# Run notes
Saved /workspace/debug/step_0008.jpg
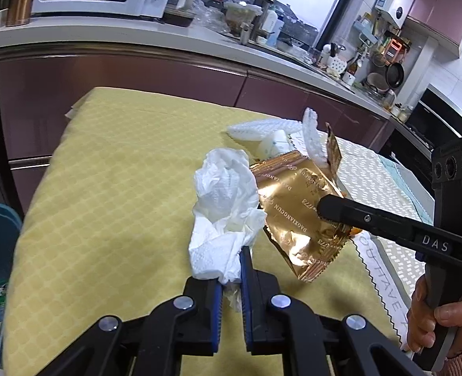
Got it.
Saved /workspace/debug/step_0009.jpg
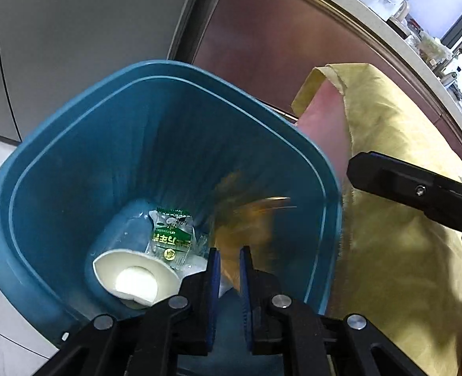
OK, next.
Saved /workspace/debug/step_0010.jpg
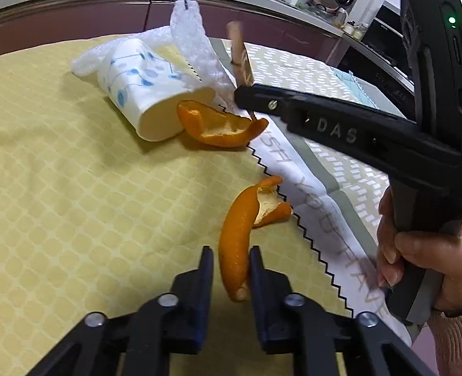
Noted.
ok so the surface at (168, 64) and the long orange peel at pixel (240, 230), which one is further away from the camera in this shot The surface at (168, 64).
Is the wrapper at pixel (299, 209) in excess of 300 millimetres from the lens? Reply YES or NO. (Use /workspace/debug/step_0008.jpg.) NO.
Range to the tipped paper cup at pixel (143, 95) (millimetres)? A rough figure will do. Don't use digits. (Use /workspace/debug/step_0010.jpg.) One hundred thirty-five millimetres.
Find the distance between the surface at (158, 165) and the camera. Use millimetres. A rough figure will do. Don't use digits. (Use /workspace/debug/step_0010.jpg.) One hundred fifty-five millimetres.
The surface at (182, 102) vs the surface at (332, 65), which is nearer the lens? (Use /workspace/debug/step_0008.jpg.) The surface at (182, 102).
